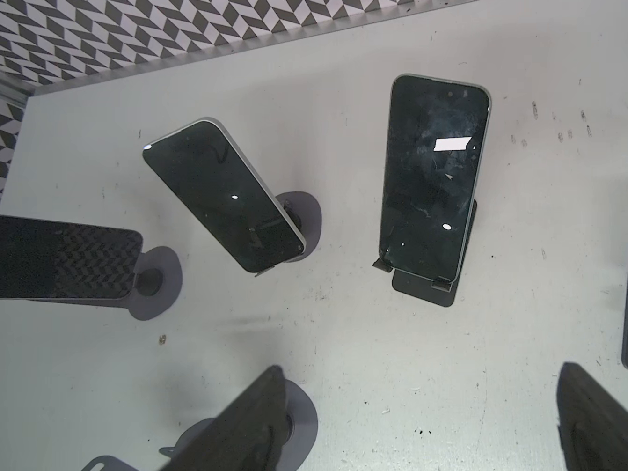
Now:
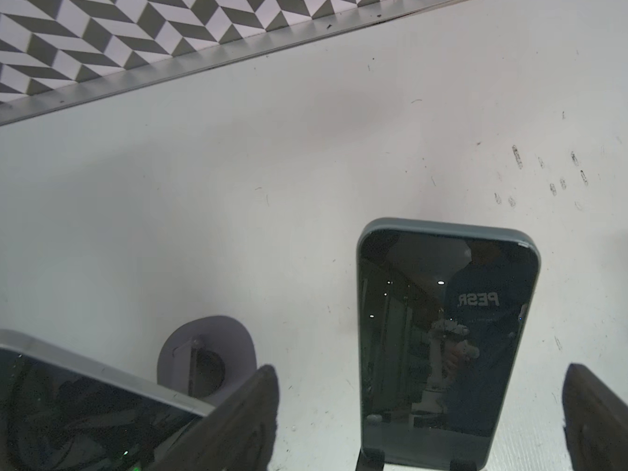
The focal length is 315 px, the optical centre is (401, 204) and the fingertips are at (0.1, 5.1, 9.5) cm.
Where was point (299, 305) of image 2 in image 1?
[355, 194]
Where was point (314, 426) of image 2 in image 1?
[351, 275]
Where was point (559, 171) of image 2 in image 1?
[568, 124]
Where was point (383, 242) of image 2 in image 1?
[402, 90]
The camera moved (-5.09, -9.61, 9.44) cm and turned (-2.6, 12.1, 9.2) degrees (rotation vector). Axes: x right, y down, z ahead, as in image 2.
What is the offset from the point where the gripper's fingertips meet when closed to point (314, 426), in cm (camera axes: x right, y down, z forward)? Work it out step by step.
Same point in image 1: (351, 275)
Lens distortion: small
Corrected for the turn = (351, 275) rotated by (2.6, -12.1, -9.2) degrees = (292, 276)
Shift in y = 276 − 426 = -150 px
Pixels from centre = 276 − 204 = 72 px
Depth = (focal length × move down − pixels from centre × move ahead) / shift = (315 × (-9.61) − 72 × 9.44) / (-150) = (-3027.15 − 679.68) / (-150) = -3706.83 / (-150) = 24.7 cm
Right of the camera ≈ -6.9 cm
Down from the camera ≈ 16.4 cm
From the fingertips = (right, down, depth) − fingertips = (-6.9, 16.4, 24.7) − (0.1, 5.1, 9.5) = (-7.0, 11.3, 15.2) cm
Between the fingers? no
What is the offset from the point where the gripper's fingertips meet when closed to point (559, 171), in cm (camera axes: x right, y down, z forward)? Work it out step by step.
Same point in image 1: (568, 124)
Lens distortion: small
Corrected for the turn = (568, 124) rotated by (2.6, -12.1, -9.2) degrees = (478, 97)
Shift in x = 478 − 559 = -81 px
Pixels from centre = 478 − 401 = 77 px
Depth = (focal length × move right − pixels from centre × move ahead) / shift = (315 × (-5.09) − 77 × 9.44) / (-81) = (-1603.35 − 726.88) / (-81) = -2330.23 / (-81) = 28.8 cm
Right of the camera ≈ 14.4 cm
Down from the camera ≈ -2.8 cm
From the fingertips = (right, down, depth) − fingertips = (14.4, -2.8, 28.8) − (0.1, 5.1, 9.5) = (14.3, -7.9, 19.3) cm
Between the fingers? no
